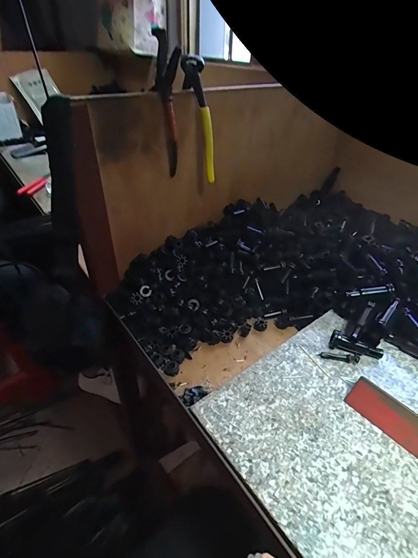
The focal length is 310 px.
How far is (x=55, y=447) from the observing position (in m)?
1.079

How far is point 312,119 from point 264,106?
157mm

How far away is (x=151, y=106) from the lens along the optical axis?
15.91 inches

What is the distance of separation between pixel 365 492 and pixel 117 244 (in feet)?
1.426

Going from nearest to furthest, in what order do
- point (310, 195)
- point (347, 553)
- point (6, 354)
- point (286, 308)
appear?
1. point (347, 553)
2. point (286, 308)
3. point (310, 195)
4. point (6, 354)

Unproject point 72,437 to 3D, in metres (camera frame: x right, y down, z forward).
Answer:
(-0.490, 0.566, 1.100)

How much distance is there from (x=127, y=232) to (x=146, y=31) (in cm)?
111.9

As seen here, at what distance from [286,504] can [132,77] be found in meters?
1.620

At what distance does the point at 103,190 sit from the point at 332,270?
14.30 inches

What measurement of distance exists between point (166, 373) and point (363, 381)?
244 mm

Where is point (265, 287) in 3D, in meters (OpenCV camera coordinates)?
(0.095, 0.013, 0.513)

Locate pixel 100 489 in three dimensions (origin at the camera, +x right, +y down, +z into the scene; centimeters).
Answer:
(-32.4, 62.9, 91.8)

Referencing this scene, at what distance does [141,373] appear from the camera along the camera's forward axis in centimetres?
103.8

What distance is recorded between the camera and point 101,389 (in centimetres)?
104.4

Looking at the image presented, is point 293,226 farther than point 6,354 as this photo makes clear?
No

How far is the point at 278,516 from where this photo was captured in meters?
0.274

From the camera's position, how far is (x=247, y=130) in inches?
21.43

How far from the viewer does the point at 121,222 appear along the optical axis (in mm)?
470

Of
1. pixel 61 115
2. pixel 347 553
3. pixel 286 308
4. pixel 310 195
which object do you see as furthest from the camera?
pixel 310 195

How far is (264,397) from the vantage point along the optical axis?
36.5cm

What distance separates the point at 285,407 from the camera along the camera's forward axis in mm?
355

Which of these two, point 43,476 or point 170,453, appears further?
point 43,476

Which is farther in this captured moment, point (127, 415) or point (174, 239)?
point (127, 415)
